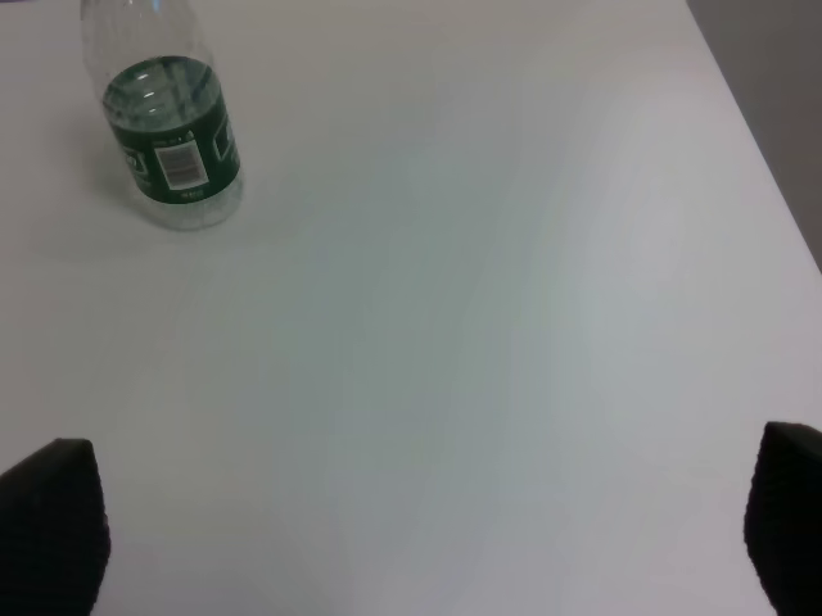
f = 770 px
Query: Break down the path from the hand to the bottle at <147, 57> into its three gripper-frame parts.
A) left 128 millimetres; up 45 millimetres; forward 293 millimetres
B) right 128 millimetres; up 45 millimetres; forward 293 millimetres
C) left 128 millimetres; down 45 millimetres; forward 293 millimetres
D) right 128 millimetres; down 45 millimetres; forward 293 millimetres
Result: A)
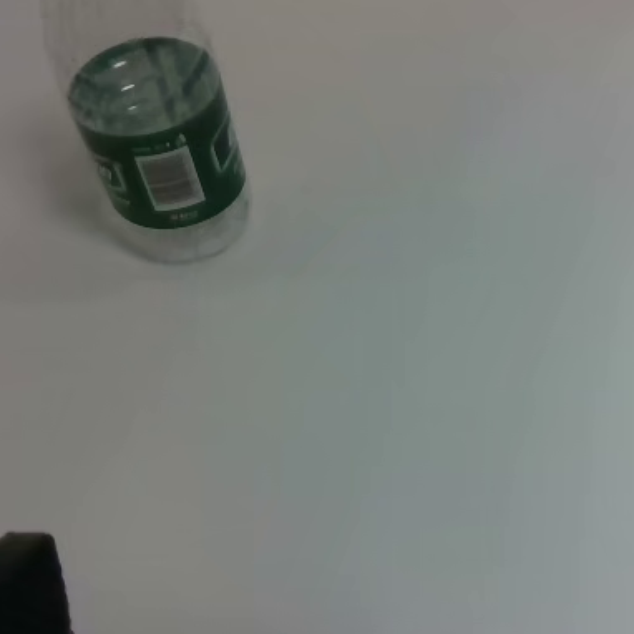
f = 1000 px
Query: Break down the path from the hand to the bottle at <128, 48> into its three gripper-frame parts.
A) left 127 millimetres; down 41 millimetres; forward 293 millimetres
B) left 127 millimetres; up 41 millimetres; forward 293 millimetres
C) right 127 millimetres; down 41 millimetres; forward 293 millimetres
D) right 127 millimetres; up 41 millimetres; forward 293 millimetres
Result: B)
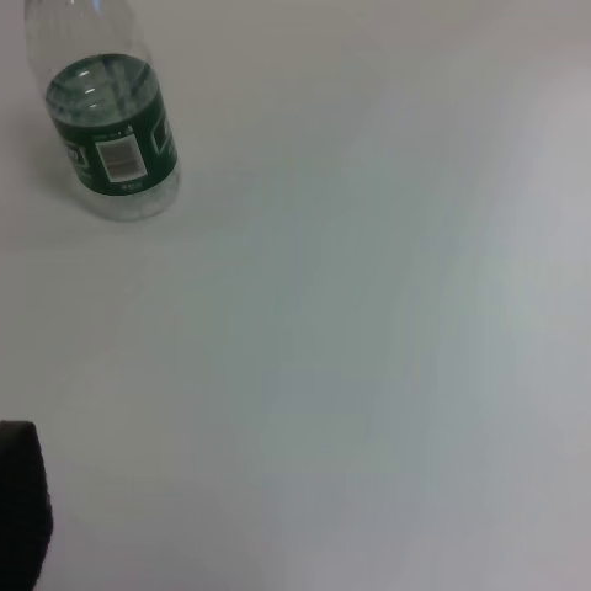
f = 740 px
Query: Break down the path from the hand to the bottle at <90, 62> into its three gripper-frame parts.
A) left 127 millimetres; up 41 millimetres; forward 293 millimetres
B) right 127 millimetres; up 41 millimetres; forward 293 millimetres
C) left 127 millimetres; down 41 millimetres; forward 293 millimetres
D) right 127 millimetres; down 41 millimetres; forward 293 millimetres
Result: A)
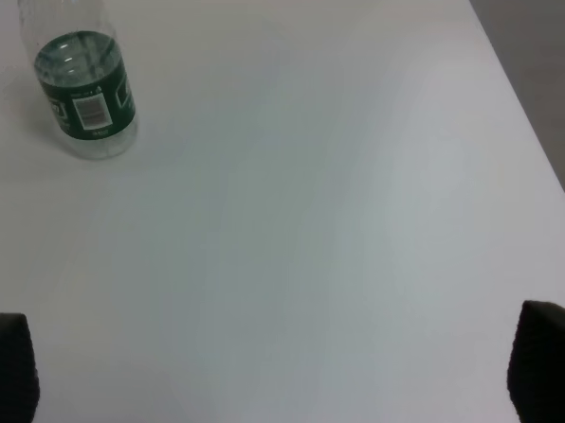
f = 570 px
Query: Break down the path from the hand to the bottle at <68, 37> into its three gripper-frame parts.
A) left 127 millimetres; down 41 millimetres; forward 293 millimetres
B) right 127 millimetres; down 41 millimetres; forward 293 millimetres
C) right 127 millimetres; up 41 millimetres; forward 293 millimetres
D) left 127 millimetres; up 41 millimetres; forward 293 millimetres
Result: D)
